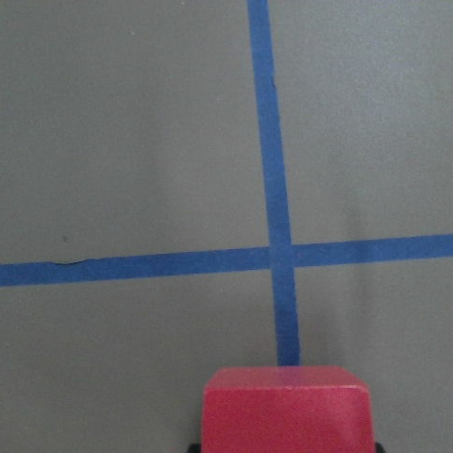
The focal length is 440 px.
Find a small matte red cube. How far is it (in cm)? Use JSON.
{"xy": [265, 410], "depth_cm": 13.6}
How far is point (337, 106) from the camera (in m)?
0.20
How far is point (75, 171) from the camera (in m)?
0.20
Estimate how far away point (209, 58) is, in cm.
21.2
